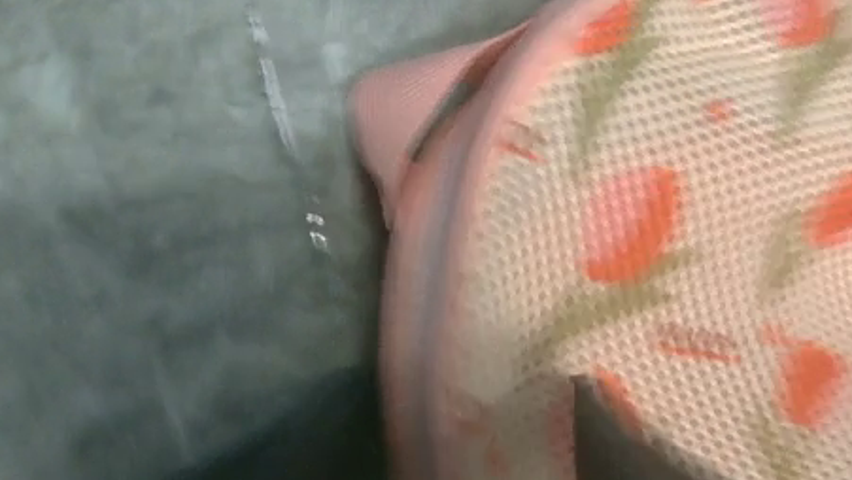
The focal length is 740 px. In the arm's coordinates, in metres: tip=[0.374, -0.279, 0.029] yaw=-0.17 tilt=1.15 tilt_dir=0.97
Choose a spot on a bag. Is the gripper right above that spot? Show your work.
Bag: at (673, 191)
Going straight down, the gripper lands at: (466, 387)
Offset right in the image: about 0.040 m
Offset up in the image: about 0.043 m
Image right, in the arm's axes = (cos(yaw), sin(yaw)) = (cos(-0.17), sin(-0.17)) = (0.986, -0.169)
Image up, in the arm's axes = (-sin(yaw), cos(yaw)) = (0.169, 0.986)
Move = offset right * image right + offset up * image up = 0.040 * (0.986, -0.169) + 0.043 * (0.169, 0.986) = (0.047, 0.036) m
Goal = tip + move = (0.374, -0.279) + (0.047, 0.036) = (0.421, -0.243) m
Length of the move = sqrt(0.047^2 + 0.036^2) = 0.059 m
Lined up (within 0.02 m)? 0.059 >= 0.02, so no
